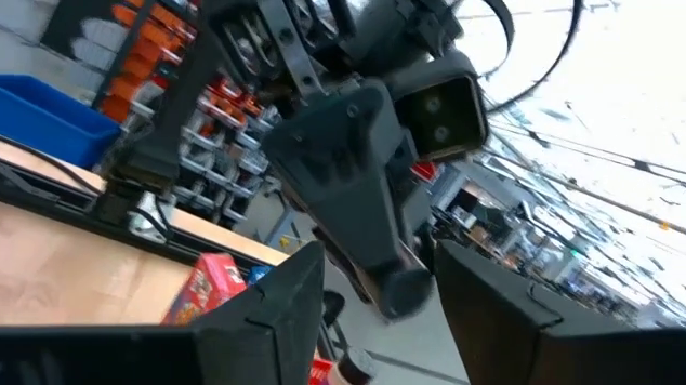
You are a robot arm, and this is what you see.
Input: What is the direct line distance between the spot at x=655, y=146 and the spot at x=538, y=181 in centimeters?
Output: 137
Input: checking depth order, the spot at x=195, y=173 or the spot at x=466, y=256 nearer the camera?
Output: spot at x=466, y=256
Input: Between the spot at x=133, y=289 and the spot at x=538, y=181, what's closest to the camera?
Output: spot at x=133, y=289
